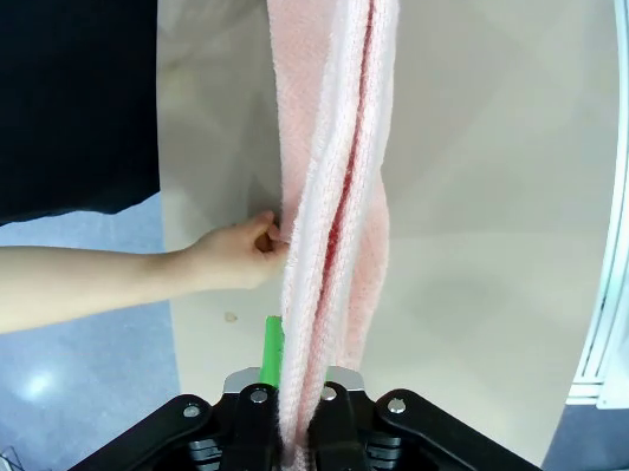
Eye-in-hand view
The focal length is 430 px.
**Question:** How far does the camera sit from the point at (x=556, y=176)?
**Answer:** About 17.7 inches

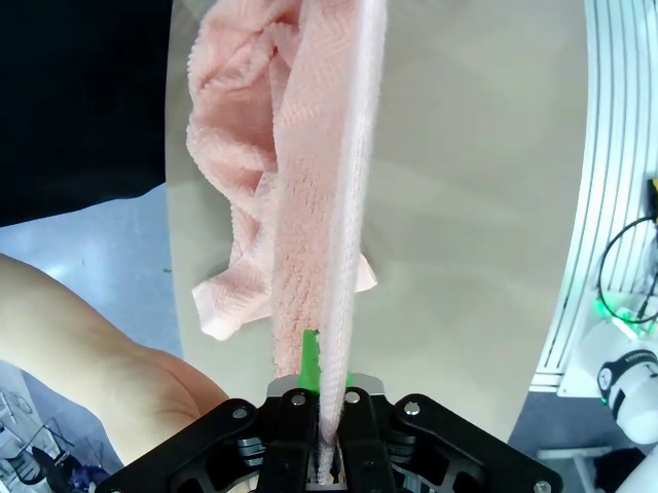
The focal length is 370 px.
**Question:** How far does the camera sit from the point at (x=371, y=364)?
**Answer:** About 21.8 inches

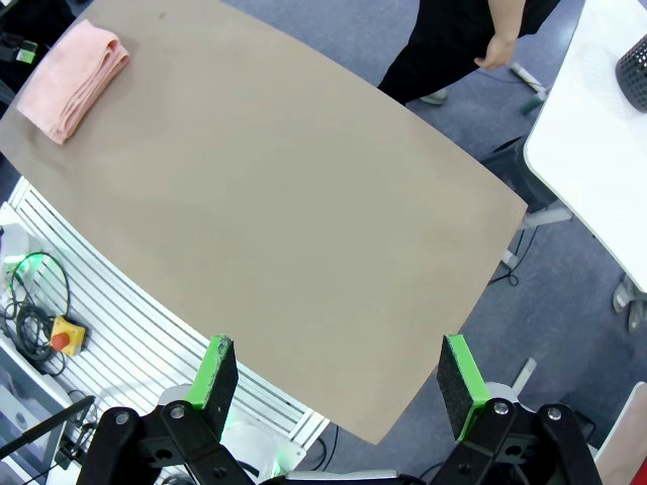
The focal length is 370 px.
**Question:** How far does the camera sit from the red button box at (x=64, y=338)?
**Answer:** About 26.8 inches

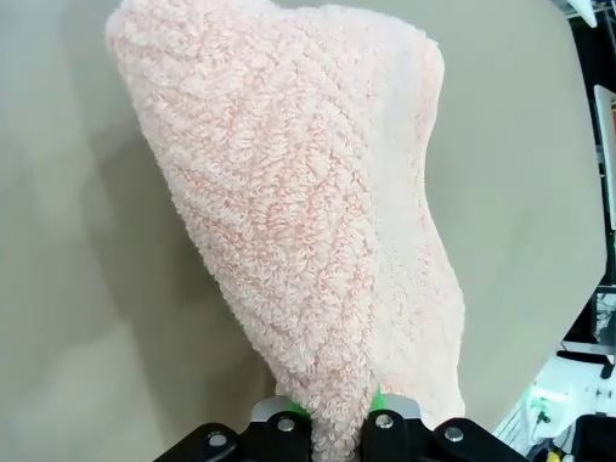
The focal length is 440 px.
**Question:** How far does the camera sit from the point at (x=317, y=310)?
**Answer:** About 4.2 inches

